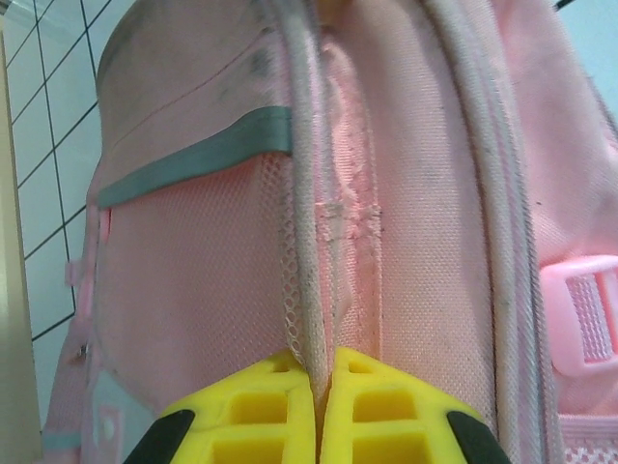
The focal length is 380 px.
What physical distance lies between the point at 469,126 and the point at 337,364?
0.064 metres

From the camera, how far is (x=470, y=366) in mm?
89

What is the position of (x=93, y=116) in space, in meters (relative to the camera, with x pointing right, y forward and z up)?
(-0.229, 0.405, 0.126)

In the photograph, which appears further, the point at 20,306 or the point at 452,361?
the point at 20,306

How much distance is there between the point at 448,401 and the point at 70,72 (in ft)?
1.747

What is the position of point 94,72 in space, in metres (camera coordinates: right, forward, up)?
(-0.234, 0.415, 0.178)

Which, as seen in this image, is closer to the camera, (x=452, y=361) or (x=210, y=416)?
(x=210, y=416)

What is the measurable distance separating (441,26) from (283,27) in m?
0.041

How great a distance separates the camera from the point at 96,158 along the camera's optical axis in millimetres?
394

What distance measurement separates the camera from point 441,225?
0.304ft

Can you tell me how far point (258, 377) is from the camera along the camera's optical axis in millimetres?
75

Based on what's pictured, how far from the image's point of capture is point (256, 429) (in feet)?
0.197

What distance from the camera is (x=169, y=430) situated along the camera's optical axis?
5.9 centimetres

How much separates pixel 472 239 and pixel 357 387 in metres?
0.045

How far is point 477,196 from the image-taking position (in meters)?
0.091

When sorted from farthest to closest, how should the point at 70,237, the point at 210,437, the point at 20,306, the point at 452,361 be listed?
the point at 20,306
the point at 70,237
the point at 452,361
the point at 210,437

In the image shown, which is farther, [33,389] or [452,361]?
[33,389]

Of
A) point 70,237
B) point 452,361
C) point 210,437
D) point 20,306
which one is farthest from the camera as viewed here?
point 20,306

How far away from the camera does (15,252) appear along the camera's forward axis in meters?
0.474

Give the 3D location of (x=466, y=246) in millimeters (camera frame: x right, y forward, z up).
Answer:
(38, 91, -3)

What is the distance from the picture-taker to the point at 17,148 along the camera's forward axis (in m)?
0.505

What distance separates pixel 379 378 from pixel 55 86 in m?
0.546

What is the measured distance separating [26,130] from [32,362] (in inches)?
11.57
